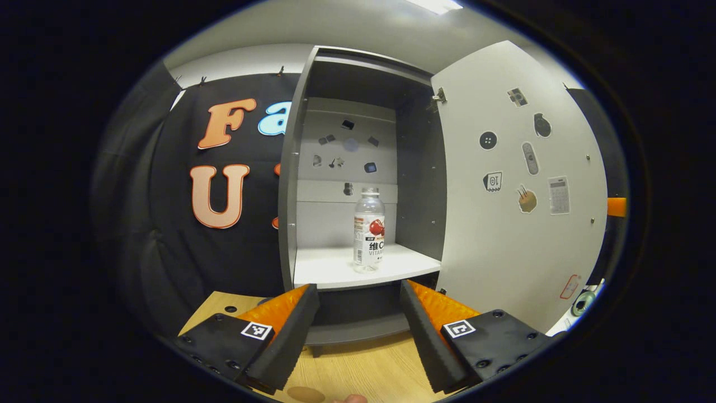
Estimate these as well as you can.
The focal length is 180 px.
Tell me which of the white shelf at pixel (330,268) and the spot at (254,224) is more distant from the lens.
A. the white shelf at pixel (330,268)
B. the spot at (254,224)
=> B.
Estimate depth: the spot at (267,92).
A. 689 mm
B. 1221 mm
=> A.
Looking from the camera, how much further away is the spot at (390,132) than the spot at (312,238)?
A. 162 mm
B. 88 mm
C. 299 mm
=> B.
